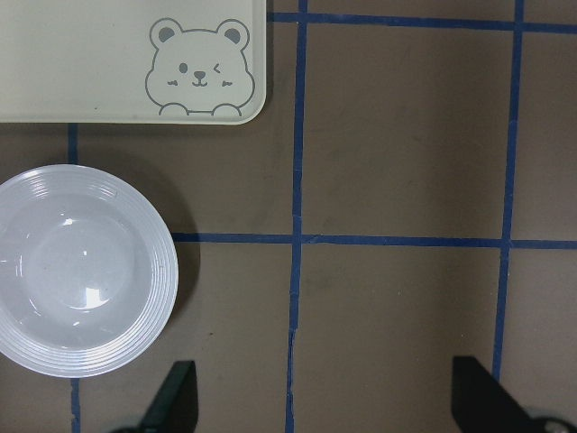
[request] Measure how far the white round plate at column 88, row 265 is from the gripper's fingertips.
[reply] Approx. 38.1 centimeters
[request] What is the depth gap between the gripper fingertips and the tray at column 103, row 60, along the approach direction only?
[reply] Approx. 30.5 centimeters
[request] In which lateral direction, left or right, does the tray sit relative to the gripper?
[reply] Left
